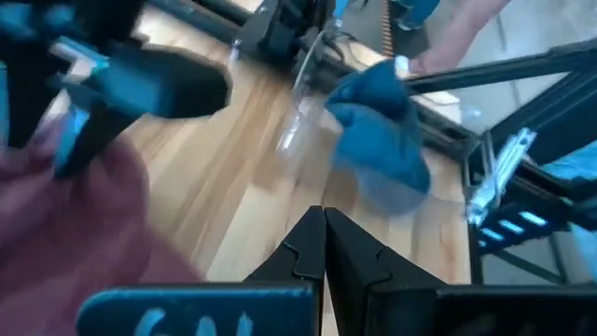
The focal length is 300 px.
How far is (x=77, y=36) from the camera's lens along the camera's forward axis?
0.16 metres

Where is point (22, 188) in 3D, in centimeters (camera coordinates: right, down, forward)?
(-17.1, 1.1, 18.4)

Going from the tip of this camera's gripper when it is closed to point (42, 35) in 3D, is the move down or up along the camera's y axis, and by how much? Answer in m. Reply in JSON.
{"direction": "up", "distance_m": 0.096}

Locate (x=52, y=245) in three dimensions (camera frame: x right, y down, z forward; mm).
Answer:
(-156, 47, 187)

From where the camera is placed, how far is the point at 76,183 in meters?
0.21

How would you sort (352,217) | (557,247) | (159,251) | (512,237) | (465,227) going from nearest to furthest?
(159,251) < (352,217) < (465,227) < (512,237) < (557,247)

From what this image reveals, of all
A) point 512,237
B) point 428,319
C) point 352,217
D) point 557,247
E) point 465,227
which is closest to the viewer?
point 428,319

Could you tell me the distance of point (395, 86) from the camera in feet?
1.19

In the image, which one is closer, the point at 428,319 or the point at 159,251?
the point at 428,319

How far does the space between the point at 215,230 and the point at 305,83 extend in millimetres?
262

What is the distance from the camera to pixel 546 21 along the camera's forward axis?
3.19m

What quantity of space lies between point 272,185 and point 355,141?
11.3 centimetres

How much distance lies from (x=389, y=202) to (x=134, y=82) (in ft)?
1.16

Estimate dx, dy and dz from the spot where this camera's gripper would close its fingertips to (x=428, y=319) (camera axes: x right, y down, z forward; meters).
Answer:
(0.007, 0.001, -0.070)

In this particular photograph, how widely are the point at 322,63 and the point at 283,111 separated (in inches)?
4.15

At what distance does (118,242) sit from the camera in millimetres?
201

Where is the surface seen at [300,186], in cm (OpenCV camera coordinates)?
(0.0, 2.0, 38.2)

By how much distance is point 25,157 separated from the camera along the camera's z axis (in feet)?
0.67

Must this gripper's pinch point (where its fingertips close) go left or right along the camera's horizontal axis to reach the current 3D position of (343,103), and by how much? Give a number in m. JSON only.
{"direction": "right", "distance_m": 0.040}

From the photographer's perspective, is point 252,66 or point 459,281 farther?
point 252,66

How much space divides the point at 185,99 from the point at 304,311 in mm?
147

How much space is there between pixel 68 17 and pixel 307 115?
325 millimetres

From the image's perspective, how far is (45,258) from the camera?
18.3 cm

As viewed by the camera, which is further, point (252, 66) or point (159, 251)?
point (252, 66)

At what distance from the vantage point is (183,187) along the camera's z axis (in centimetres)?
32.4

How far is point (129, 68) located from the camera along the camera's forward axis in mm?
148

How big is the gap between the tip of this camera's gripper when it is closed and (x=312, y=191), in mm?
275
